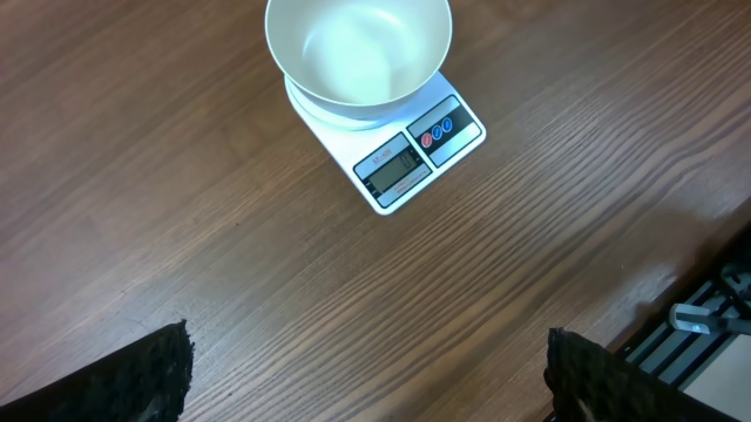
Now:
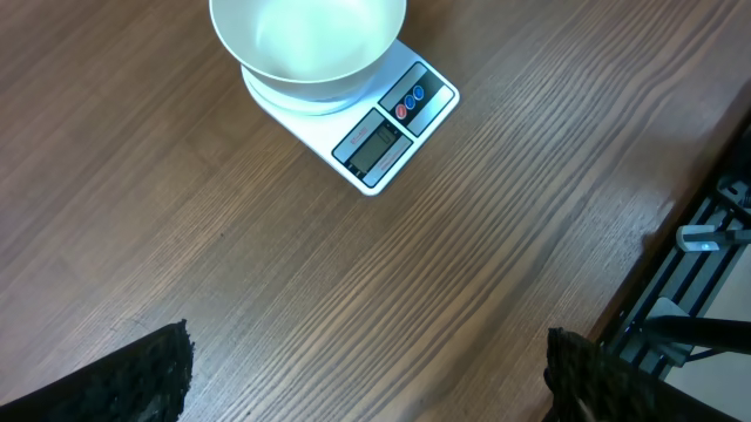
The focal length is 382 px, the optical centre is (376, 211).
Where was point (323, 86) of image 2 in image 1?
[356, 109]
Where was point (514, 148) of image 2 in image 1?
[529, 194]
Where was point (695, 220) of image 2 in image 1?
[691, 301]
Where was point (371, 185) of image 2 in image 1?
[384, 205]
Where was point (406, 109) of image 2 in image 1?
[432, 139]
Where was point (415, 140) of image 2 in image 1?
[435, 169]
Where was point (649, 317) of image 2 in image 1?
hidden
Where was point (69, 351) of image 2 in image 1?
[82, 303]
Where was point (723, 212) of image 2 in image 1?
[722, 298]
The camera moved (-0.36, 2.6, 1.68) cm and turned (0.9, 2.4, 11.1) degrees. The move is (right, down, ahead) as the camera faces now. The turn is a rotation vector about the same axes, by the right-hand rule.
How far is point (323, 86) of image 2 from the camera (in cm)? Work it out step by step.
Match in image 1: (356, 109)
Lens distortion: small
Without the rotation = (356, 109) rotated by (-0.9, -2.4, -11.1) degrees = (321, 122)
Parallax in y = 122 − 86 = 36 px
Pixels from centre = 122 − 211 = -89 px
Depth = (focal length × move down − pixels from centre × move ahead) ÷ parallax = (382 × 2.6 − (-89) × 1.68) ÷ 36 = (993.2 − (-149.52)) ÷ 36 = 1142.72 ÷ 36 = 31.7 cm
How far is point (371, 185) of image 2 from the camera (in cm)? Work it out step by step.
Match in image 1: (384, 205)
Lens distortion: small
Without the rotation = (384, 205) rotated by (-0.9, -2.4, -11.1) degrees = (367, 211)
Parallax in y = 211 − 185 = 26 px
Pixels from centre = 211 − 211 = 0 px
Depth = (focal length × move down − pixels from centre × move ahead) ÷ parallax = (382 × 2.6 − 0 × 1.68) ÷ 26 = (993.2 − 0) ÷ 26 = 993.2 ÷ 26 = 38.2 cm
